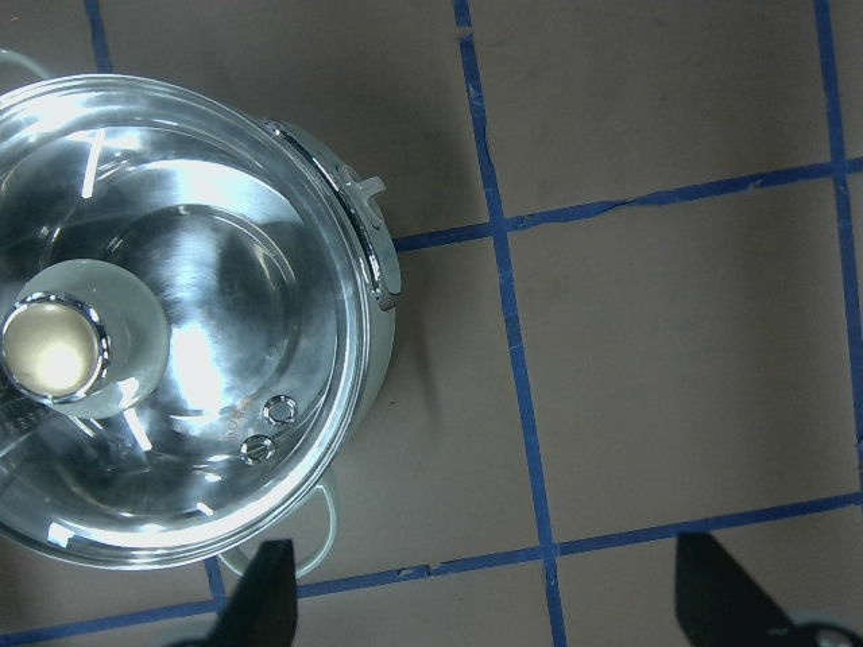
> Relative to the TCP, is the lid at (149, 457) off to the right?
No.
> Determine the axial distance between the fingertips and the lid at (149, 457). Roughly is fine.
8 in along the approach axis.
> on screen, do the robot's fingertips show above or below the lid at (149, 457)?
The robot's fingertips appear below the lid at (149, 457) in the picture.
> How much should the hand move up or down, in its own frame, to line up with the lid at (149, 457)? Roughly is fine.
It's 2 in down.
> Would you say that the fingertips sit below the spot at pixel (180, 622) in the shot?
No.
